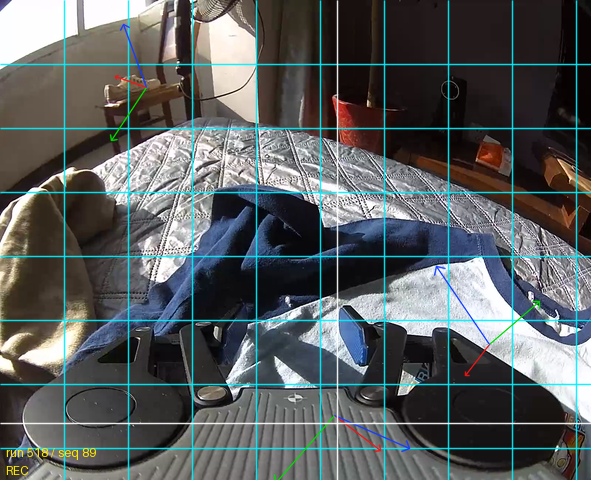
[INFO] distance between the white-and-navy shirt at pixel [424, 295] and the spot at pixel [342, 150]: 0.248 meters
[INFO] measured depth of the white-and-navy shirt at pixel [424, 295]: 0.191 meters
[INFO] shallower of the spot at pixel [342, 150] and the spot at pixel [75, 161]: the spot at pixel [342, 150]
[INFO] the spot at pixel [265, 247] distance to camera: 0.186 meters
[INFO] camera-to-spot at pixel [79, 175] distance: 0.239 meters
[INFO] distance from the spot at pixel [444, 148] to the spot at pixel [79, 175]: 0.943 meters
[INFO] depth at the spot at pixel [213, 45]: 0.869 meters
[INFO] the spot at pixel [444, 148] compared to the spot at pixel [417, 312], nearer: the spot at pixel [417, 312]
